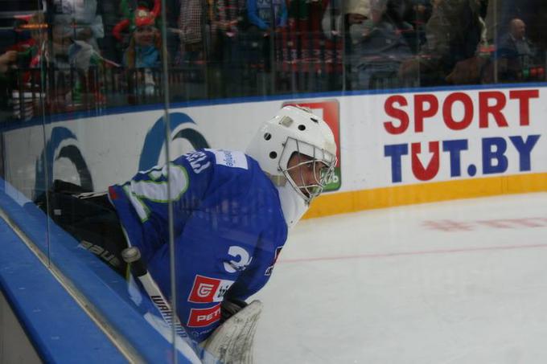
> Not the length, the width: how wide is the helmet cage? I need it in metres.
0.17 m.
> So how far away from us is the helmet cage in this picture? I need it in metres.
4.14 m.
